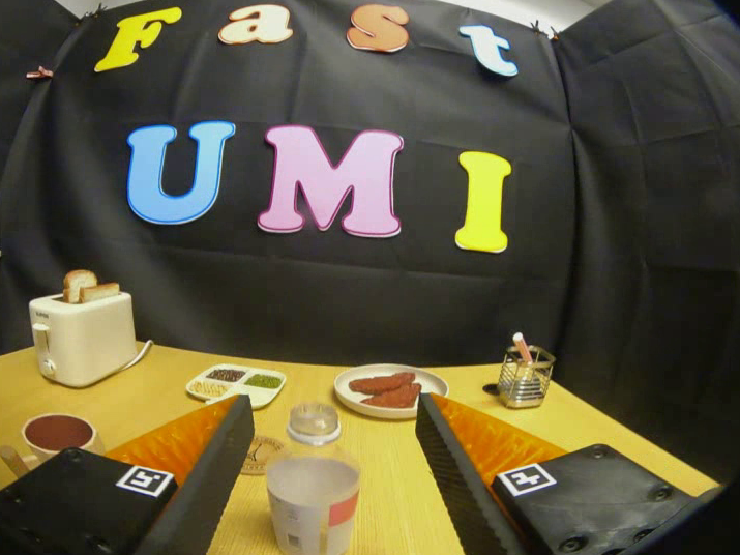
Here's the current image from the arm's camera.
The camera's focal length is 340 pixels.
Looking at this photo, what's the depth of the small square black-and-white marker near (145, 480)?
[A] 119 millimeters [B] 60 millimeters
[B] 60 millimeters
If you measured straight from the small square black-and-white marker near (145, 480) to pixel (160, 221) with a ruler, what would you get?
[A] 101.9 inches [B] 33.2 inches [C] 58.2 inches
[B] 33.2 inches
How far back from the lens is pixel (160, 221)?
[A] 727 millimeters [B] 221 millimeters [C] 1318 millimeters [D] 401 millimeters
[A] 727 millimeters
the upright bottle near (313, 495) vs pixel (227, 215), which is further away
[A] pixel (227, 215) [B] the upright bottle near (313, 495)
[A] pixel (227, 215)
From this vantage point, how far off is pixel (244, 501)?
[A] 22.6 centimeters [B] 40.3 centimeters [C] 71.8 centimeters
[A] 22.6 centimeters
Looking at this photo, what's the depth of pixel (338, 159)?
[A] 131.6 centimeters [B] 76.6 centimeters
[B] 76.6 centimeters
